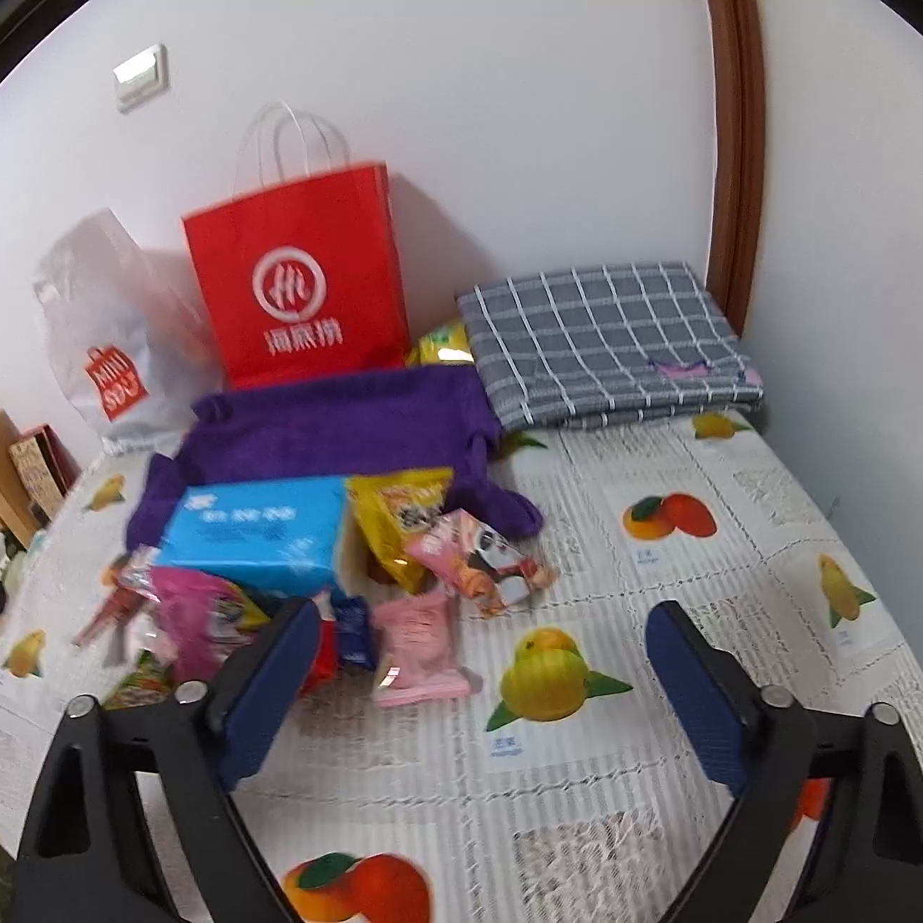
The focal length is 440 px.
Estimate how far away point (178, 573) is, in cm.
24.3
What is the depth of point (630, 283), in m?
0.509
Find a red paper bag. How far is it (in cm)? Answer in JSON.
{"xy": [297, 264], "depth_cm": 39.3}
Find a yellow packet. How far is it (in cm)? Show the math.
Location: (400, 504)
Opposite edges: (398, 471), (414, 592)
Span in pixels = sqrt((414 - 398)**2 + (592 - 471)**2) = 122 px
Real span ~ 8.2 cm
Depth = focal length * real span / span in pixels = 440 * 8.2 / 122 = 29.6 cm
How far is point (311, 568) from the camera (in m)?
0.249
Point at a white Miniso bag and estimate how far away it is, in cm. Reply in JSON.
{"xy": [132, 353], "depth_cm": 38.2}
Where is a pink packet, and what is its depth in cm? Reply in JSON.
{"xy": [416, 642], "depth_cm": 24.5}
